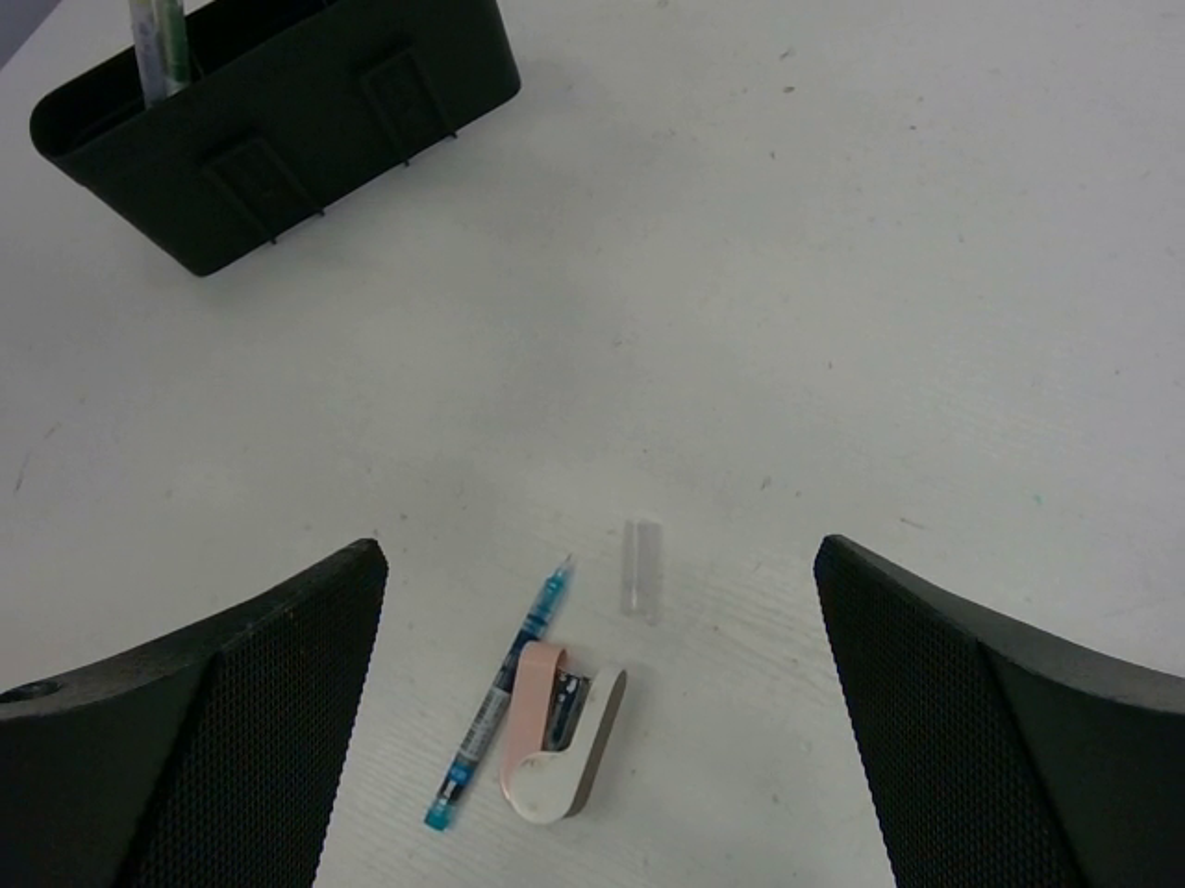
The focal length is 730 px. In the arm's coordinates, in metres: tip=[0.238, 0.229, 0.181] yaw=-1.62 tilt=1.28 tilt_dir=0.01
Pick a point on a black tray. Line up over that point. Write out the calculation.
Black tray: pixel (278, 130)
Where the gripper would land: (682, 656)
Error right in the picture ≈ -0.194 m
Error up in the picture ≈ 0.263 m
Picture right, in the arm's axes = (cos(yaw), sin(yaw)) = (cos(-1.62), sin(-1.62)) = (-0.049, -0.999)
Picture up, in the arm's axes = (-sin(yaw), cos(yaw)) = (0.999, -0.049)
Move = error right × picture right + error up × picture up = -0.194 × (-0.049, -0.999) + 0.263 × (0.999, -0.049) = (0.272, 0.181) m
Target = tip + move = (0.238, 0.229) + (0.272, 0.181) = (0.510, 0.410) m
Distance to move = √(0.272² + 0.181²) = 0.327 m
Lined up before moving (within 0.02 m)? 0.327 ≥ 0.02, so no
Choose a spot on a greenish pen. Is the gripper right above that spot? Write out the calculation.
Greenish pen: pixel (176, 54)
Where the gripper would land: (682, 656)
Error right in the picture ≈ -0.224 m
Error up in the picture ≈ 0.275 m
Picture right, in the arm's axes = (cos(yaw), sin(yaw)) = (cos(-1.62), sin(-1.62)) = (-0.049, -0.999)
Picture up, in the arm's axes = (-sin(yaw), cos(yaw)) = (0.999, -0.049)
Move = error right × picture right + error up × picture up = -0.224 × (-0.049, -0.999) + 0.275 × (0.999, -0.049) = (0.286, 0.210) m
Target = tip + move = (0.238, 0.229) + (0.286, 0.210) = (0.524, 0.439) m
Distance to move = √(0.286² + 0.210²) = 0.355 m
Lined up (within 0.02 m)? 0.355 ≥ 0.02, so no
